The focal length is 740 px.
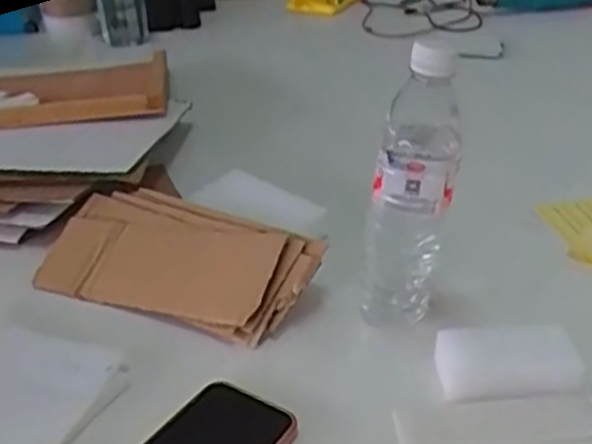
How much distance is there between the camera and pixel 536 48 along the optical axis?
1175mm

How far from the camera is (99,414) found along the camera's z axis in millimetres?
518

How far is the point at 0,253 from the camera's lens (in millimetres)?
729

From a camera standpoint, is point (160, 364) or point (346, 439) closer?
point (346, 439)

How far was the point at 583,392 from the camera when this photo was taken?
1.657 ft

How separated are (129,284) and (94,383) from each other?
0.12 metres

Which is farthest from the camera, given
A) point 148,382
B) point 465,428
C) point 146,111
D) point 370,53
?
point 370,53

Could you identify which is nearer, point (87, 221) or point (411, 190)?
point (411, 190)

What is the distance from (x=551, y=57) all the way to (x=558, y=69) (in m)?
0.03

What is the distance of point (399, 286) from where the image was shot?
583mm

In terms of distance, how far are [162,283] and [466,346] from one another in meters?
0.27

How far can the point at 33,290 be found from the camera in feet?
2.17

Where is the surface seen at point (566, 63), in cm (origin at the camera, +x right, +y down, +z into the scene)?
(43.2, -25.2, 116.1)

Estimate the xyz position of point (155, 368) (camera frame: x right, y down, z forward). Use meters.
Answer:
(-0.104, 0.109, 0.552)

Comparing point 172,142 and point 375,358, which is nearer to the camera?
point 375,358

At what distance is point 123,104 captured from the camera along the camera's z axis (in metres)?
0.80

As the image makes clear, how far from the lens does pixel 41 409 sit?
55.4cm

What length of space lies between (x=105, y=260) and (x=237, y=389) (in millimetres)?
209

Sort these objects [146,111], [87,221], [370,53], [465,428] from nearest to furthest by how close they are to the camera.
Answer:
[465,428] < [87,221] < [146,111] < [370,53]

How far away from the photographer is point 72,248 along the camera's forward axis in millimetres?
664

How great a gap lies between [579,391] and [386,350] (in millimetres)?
139

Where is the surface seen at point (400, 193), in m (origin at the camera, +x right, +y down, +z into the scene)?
(0.077, -0.021, 0.540)

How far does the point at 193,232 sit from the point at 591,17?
0.95 meters
